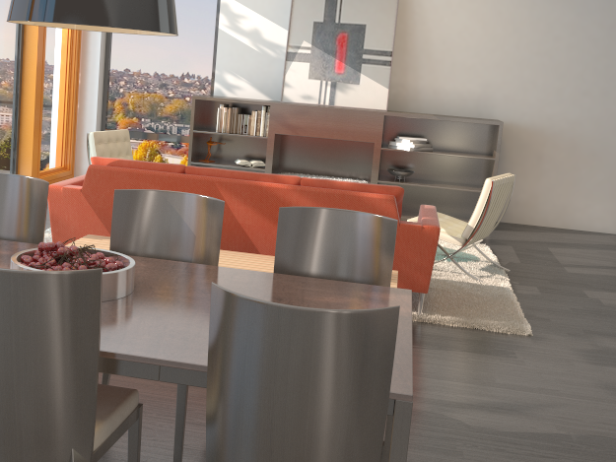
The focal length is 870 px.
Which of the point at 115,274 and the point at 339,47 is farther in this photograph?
the point at 339,47

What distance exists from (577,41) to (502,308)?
483cm

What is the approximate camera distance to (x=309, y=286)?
3.35 metres

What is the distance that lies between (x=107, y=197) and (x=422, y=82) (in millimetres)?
5311

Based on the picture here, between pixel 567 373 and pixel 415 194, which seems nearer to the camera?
pixel 567 373

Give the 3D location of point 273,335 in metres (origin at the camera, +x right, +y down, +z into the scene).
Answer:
(-0.08, 0.25, 2.09)

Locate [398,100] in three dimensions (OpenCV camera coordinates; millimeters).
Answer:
(1039, -1501, 10134)

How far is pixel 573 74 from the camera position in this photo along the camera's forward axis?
988 cm

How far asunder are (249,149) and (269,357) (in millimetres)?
8272

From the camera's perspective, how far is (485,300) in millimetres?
6253

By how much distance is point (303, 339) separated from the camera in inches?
82.0

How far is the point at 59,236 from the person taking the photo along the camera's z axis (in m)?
5.86

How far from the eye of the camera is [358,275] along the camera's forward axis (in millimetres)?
3603

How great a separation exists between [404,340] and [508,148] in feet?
25.2

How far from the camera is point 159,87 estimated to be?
10.5 m

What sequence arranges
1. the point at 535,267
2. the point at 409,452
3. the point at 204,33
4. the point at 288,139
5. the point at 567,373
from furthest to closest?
1. the point at 204,33
2. the point at 288,139
3. the point at 535,267
4. the point at 567,373
5. the point at 409,452

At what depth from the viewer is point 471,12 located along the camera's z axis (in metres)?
9.88

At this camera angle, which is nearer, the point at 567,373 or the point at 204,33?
the point at 567,373

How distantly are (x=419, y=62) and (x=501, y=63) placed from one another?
90 centimetres

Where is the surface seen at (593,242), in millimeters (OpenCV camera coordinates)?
(2955, 115, 9389)

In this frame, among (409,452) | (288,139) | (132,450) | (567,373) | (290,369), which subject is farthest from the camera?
(288,139)

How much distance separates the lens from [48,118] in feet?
32.2

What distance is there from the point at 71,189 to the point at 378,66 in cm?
499
